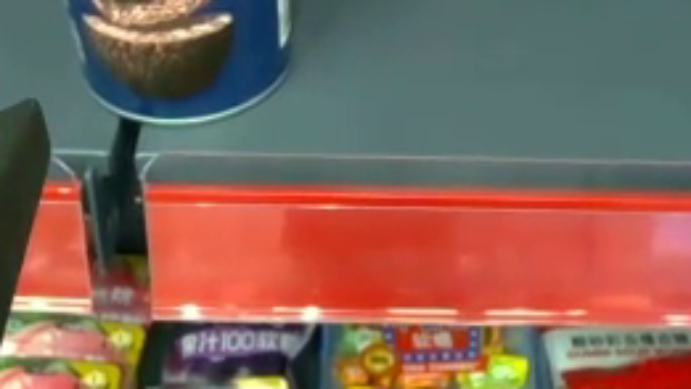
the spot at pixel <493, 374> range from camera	65 cm
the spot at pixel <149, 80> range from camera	25 cm
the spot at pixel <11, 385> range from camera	62 cm
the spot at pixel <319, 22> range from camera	29 cm
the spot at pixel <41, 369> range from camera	63 cm
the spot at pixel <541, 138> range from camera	26 cm
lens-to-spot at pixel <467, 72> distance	28 cm
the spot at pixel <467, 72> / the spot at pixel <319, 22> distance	5 cm
